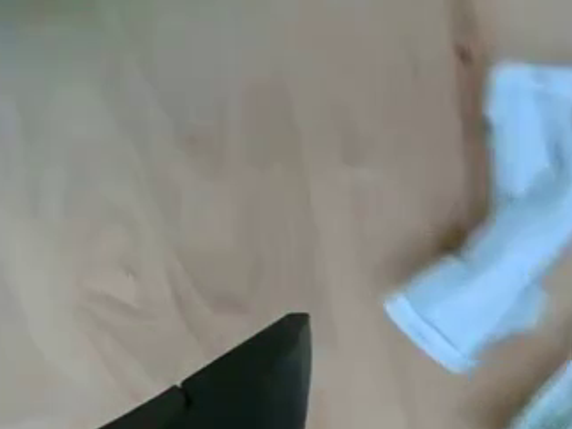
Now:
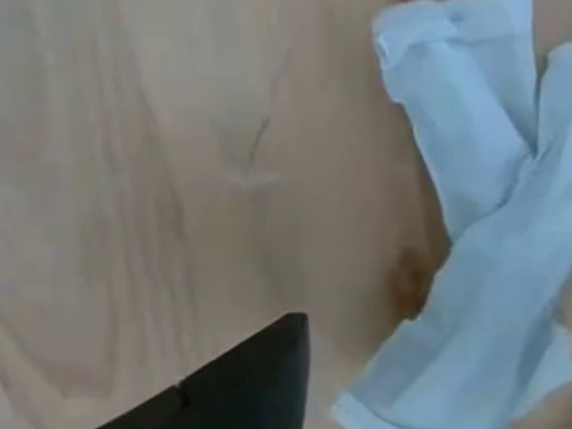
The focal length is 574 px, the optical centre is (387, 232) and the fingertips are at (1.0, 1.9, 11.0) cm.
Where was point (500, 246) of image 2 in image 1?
[521, 223]
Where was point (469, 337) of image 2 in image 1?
[492, 275]
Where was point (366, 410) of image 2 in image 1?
[410, 308]
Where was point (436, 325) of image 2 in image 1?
[469, 265]
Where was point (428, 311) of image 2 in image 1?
[463, 255]
